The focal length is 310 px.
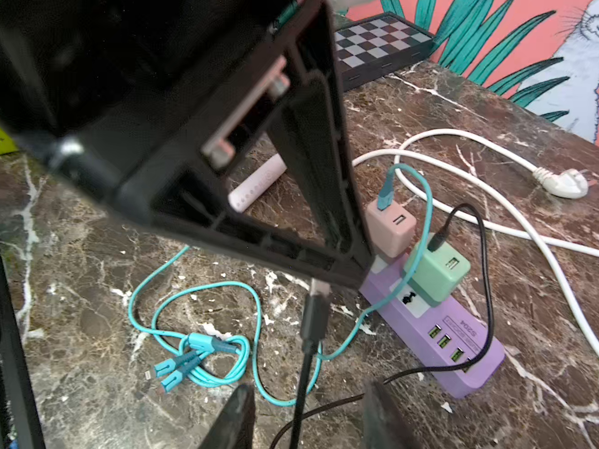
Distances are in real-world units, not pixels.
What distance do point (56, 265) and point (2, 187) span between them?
0.151 m

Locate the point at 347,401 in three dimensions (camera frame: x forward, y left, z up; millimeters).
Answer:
(245, -39, -132)

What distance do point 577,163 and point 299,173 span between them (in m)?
0.507

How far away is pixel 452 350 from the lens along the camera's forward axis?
240mm

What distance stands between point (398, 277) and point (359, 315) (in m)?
0.051

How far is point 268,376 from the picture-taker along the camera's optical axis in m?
0.257

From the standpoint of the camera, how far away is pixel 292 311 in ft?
0.948

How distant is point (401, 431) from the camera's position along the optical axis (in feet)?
0.233

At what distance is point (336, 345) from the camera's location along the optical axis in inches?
10.70

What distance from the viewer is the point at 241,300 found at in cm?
29.5

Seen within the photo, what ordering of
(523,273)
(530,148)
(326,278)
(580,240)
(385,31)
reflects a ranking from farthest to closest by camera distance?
(385,31)
(530,148)
(580,240)
(523,273)
(326,278)

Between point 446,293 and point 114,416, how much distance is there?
272mm

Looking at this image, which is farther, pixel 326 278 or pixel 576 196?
pixel 576 196

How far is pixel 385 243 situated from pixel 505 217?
20.4cm

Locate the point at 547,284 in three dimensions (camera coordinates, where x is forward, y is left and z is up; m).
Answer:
(0.309, -0.256, -0.057)

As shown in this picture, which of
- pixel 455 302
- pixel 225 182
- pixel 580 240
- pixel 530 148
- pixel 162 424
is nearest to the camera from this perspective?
pixel 225 182

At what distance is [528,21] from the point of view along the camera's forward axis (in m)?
0.448

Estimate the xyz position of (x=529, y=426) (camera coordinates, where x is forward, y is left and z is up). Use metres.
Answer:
(0.237, -0.181, -0.149)

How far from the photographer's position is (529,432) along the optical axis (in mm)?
235

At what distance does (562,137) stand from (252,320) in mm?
509

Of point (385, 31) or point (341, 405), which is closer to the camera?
point (341, 405)

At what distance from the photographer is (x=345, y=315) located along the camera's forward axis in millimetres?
287

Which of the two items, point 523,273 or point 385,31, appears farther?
point 385,31
